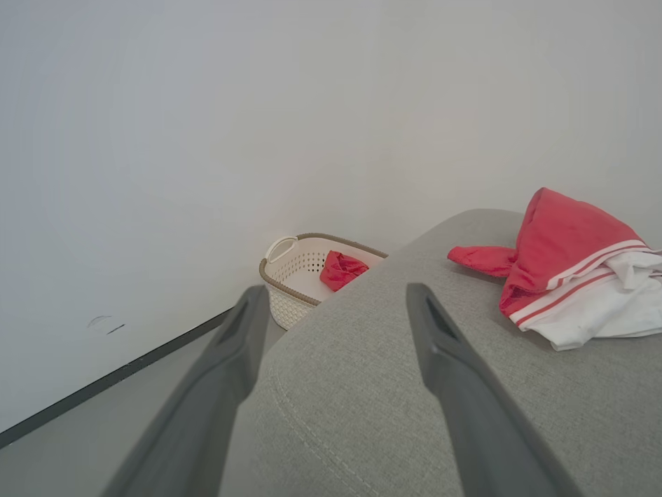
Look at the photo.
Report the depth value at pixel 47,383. around 68 centimetres
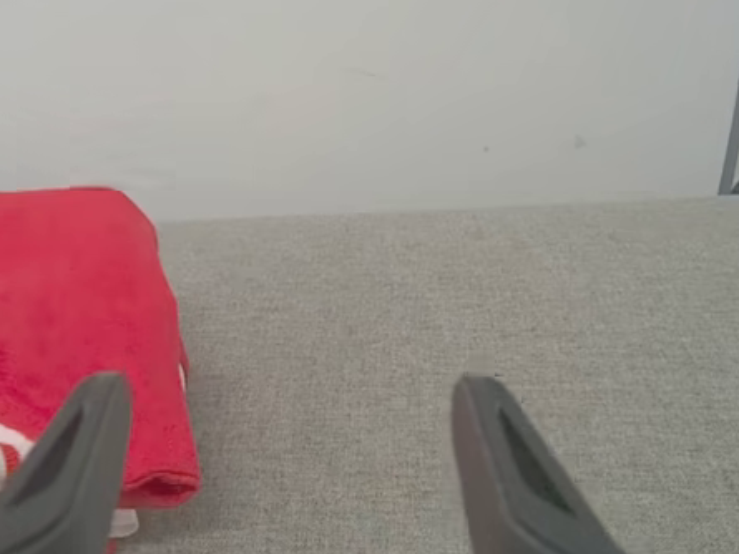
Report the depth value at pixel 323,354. around 31 centimetres
